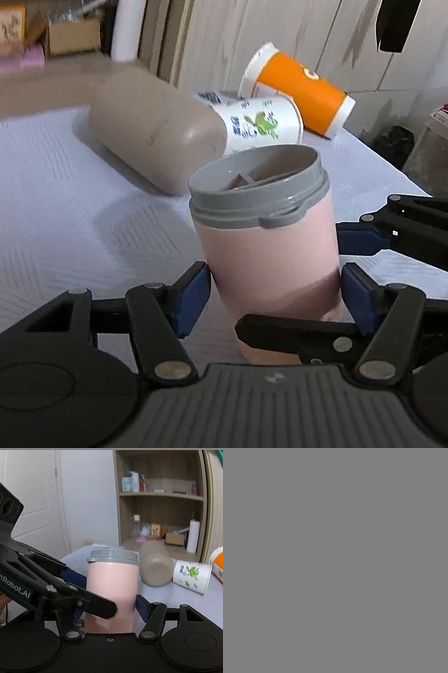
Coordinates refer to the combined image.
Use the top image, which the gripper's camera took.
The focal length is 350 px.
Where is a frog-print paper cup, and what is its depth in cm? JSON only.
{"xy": [258, 124], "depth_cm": 31.0}
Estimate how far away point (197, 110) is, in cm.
25.2
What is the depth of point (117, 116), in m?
0.247
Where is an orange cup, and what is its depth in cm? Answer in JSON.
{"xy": [301, 85], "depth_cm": 40.9}
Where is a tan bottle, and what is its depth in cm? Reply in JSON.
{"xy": [156, 128], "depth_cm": 23.5}
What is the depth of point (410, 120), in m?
1.432
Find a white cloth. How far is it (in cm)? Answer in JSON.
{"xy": [10, 226], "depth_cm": 19.6}
